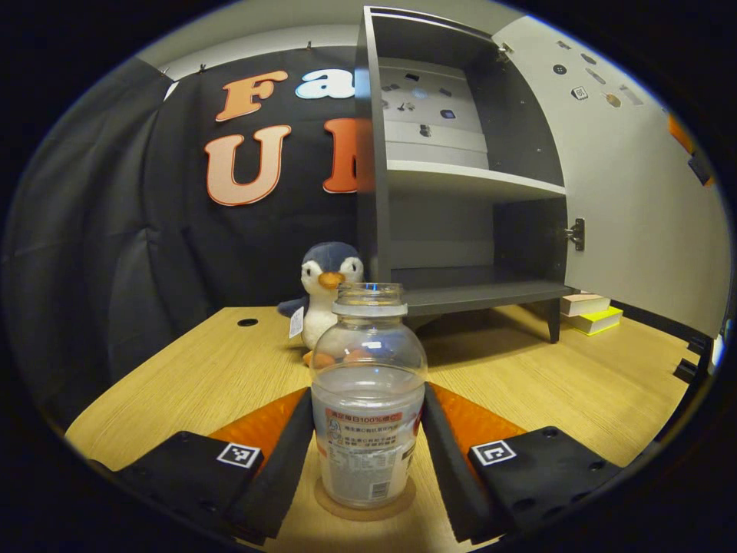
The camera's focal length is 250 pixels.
[INFO] larger camera distance pixel (x=563, y=274) or pixel (x=539, y=223): pixel (x=539, y=223)
[INFO] deeper of pixel (x=476, y=320) and pixel (x=461, y=409): pixel (x=476, y=320)
[INFO] true distance pixel (x=315, y=275) to pixel (x=476, y=320): 0.41 meters
